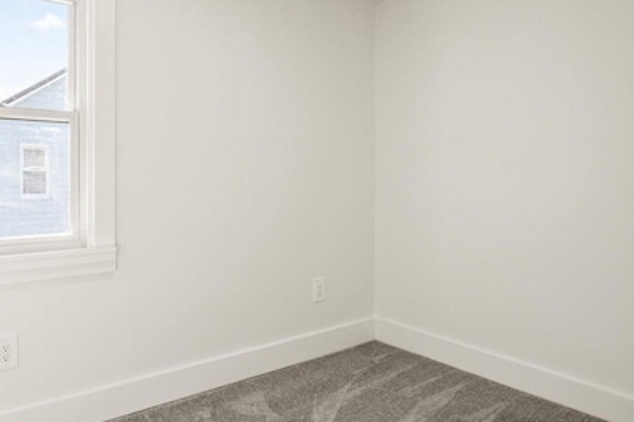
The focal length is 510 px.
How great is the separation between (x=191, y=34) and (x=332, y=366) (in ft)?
6.68

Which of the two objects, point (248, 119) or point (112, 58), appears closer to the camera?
point (112, 58)

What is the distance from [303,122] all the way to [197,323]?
4.37 feet

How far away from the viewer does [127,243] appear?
2.37 metres

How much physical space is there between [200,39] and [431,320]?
2.14 m

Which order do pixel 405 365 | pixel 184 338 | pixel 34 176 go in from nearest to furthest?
pixel 34 176 < pixel 184 338 < pixel 405 365

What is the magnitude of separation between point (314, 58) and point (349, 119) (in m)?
0.47

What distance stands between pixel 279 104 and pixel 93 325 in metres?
1.57

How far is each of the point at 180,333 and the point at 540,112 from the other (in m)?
2.14

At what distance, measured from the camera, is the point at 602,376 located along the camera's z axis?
8.27 ft

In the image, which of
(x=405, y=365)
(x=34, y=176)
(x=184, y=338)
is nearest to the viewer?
(x=34, y=176)

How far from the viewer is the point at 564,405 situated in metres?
2.63

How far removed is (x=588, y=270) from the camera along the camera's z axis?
2537mm

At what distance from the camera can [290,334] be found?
309cm

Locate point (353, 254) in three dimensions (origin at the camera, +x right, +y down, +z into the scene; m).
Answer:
(0.22, 0.29, 3.41)

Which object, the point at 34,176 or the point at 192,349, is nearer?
the point at 34,176

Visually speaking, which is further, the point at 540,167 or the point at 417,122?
the point at 417,122

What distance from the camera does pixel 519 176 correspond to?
2.75m

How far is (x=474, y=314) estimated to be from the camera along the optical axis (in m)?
3.01

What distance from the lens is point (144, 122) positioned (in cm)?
239

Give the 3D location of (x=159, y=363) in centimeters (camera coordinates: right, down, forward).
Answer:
(-80, 77, 251)

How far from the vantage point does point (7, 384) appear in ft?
6.66

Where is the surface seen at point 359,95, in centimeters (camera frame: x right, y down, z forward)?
(27, -77, 337)
